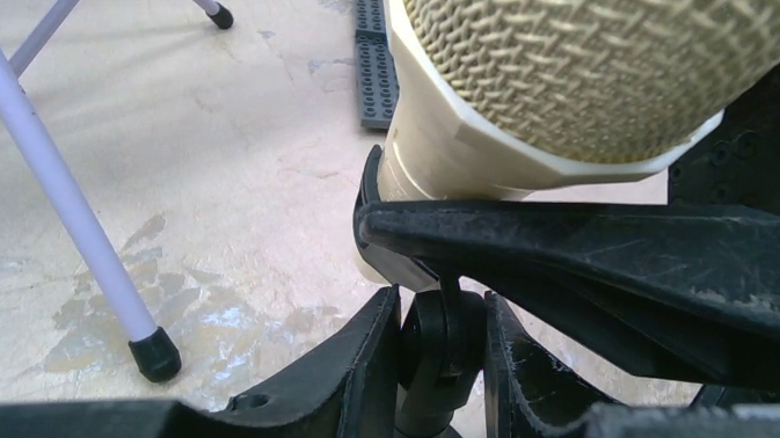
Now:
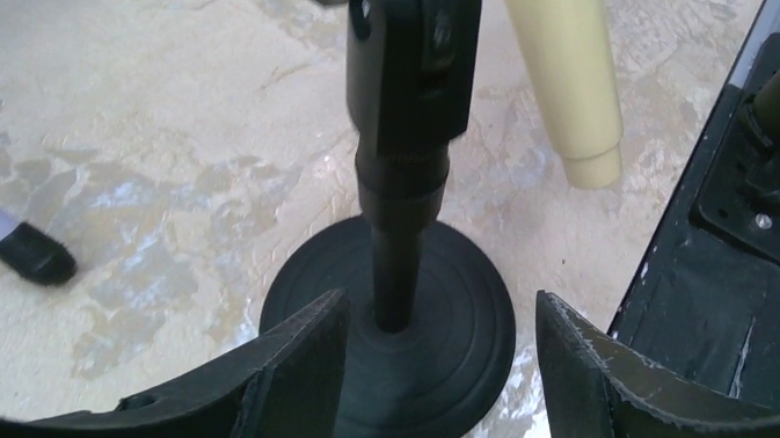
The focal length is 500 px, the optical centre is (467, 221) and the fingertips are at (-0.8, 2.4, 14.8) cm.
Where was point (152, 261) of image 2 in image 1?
[236, 379]
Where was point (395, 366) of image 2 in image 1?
out of view
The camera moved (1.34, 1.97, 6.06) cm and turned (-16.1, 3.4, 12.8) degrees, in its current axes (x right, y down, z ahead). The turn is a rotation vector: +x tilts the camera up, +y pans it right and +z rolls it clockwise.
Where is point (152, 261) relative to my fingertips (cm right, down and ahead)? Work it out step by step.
In image 1: (236, 379)
Lens distortion: small
With the camera's turn undone = (236, 379) rotated by (16.1, -3.4, -12.8) degrees = (239, 285)
Shift in x = 239 - 152 = 87 px
Pixels from centre = 239 - 467 = -228 px
Depth = (focal length * move right - pixels from centre * move ahead) / shift = (500 * 1.34 - (-228) * 6.06) / 87 = (670 - (-1381.68)) / 87 = 2051.68 / 87 = 23.6 cm
Right of the camera ≈ -15.1 cm
Down from the camera ≈ 1.9 cm
Offset = (right, down, depth) - fingertips = (-15.1, 1.9, 23.6) - (-0.8, 2.4, 14.8) = (-14.3, -0.5, 8.8) cm
Is that point where the fingertips would close? no
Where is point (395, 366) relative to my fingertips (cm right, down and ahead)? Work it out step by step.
In image 1: out of view, so can't triangulate
Depth by eye ≈ 21.5 cm
Right of the camera = (x - centre x) * depth / focal length = (395 - 467) * 21.5 / 500 = -3.1 cm
Down from the camera = (y - centre y) * depth / focal length = (366 - 221) * 21.5 / 500 = 6.2 cm
Offset = (right, down, depth) - fingertips = (-3.1, 6.2, 21.5) - (-0.8, 2.4, 14.8) = (-2.3, 3.8, 6.7) cm
Is that point where the fingertips would close? no
